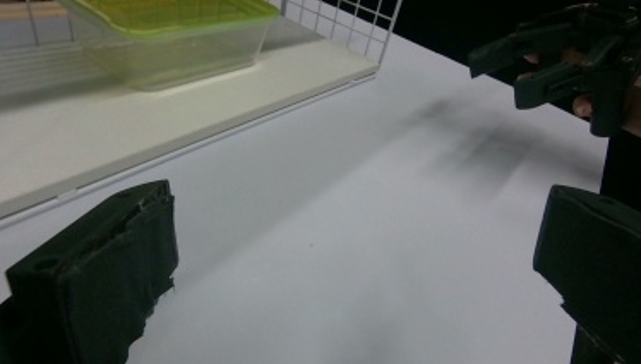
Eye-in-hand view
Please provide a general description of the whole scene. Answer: Two dark gripper jaws are visible at the lower left and lower right, above a white surface. At the upper left, a clear plastic container with a lid rests on a pale board beside a white wire grid. At the upper right, dark finger-like parts and what appears to be part of a hand are visible against a black background.
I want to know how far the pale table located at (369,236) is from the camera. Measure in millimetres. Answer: ~233 mm.
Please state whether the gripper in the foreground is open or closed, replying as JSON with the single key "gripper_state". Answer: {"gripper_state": "open"}
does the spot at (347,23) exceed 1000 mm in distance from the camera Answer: No.
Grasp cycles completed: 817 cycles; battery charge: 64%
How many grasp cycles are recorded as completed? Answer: 817 cycles.
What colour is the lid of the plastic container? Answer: Yellowish green.
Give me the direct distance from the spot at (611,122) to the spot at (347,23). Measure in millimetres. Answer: ~377 mm.
